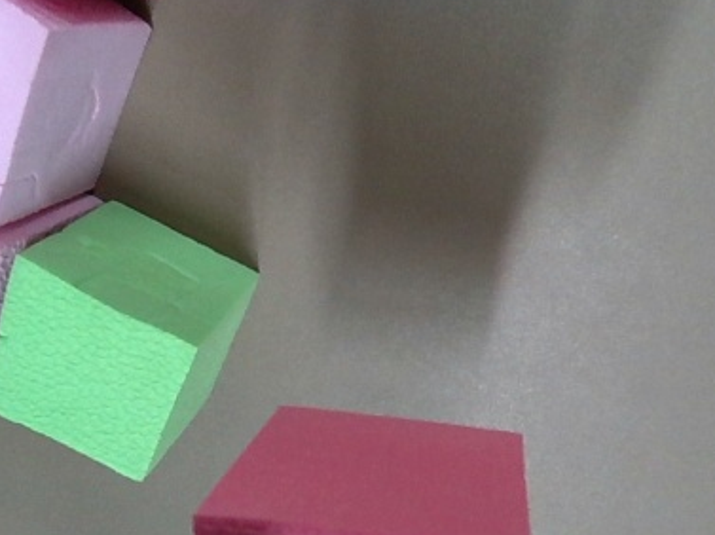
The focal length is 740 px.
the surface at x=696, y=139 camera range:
22.9 cm.
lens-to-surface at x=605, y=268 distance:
24.8 cm.
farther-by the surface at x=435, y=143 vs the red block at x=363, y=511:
11.9 cm.
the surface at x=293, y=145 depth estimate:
25.7 cm.
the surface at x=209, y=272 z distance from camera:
26.2 cm.
